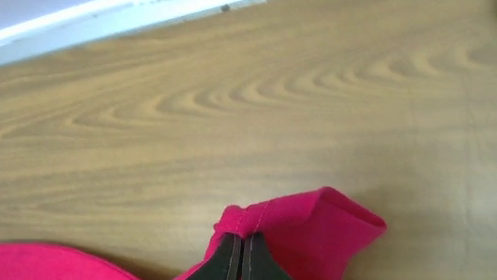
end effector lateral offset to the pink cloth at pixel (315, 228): 2.9 centimeters to the right.
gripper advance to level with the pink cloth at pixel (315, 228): 0.6 centimeters.
